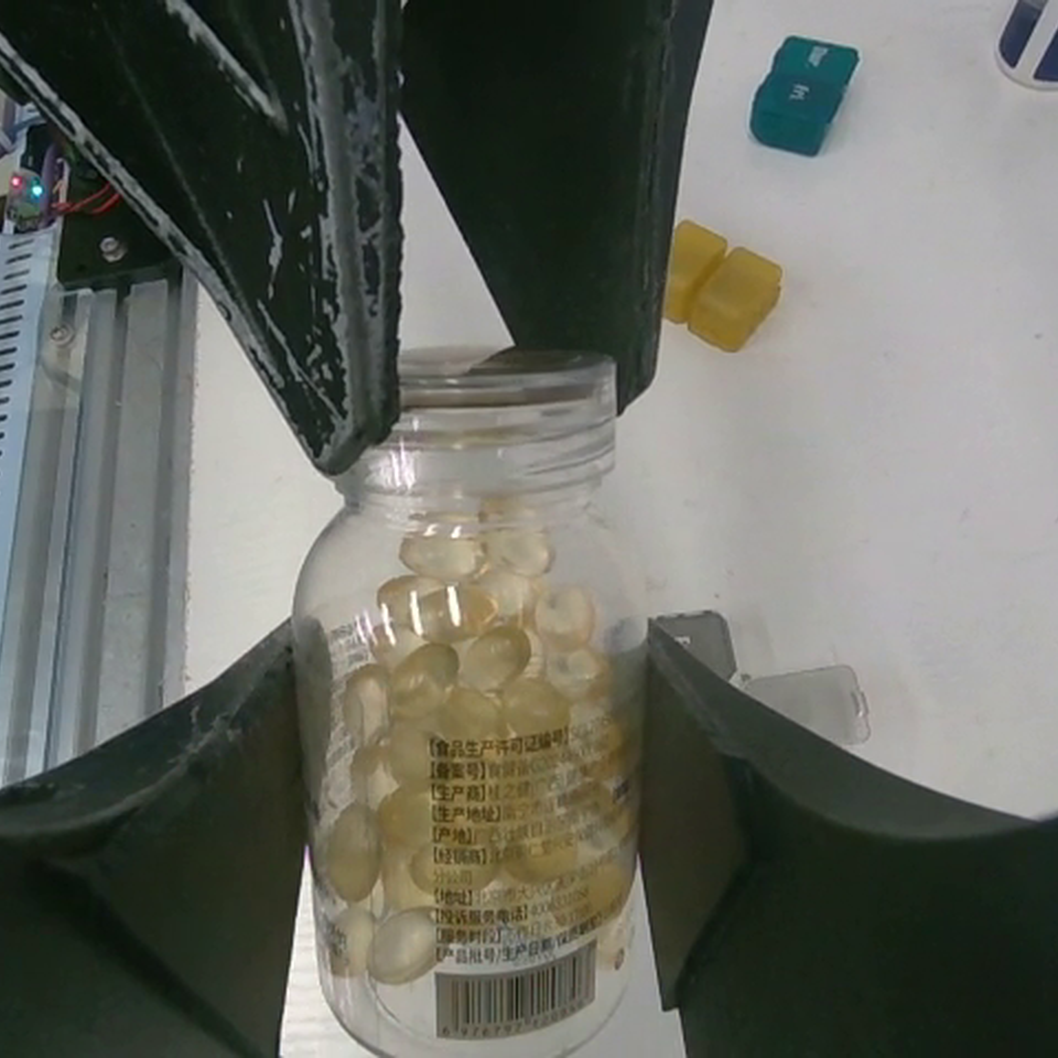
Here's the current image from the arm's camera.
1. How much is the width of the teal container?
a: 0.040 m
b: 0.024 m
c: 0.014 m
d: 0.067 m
a
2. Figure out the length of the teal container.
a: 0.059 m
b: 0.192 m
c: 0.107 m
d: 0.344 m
a
